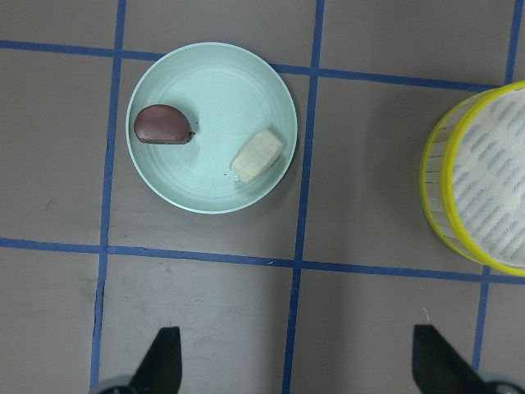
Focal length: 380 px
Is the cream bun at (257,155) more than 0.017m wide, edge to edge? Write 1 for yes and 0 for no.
1

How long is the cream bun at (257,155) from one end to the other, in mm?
62mm

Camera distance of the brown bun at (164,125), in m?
0.427m

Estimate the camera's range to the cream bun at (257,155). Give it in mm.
424mm

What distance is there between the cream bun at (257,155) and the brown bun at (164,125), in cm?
10.9cm

